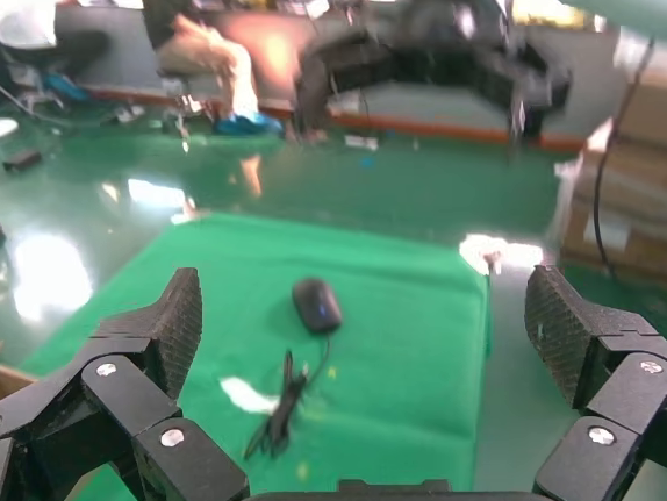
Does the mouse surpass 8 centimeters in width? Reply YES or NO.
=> NO.
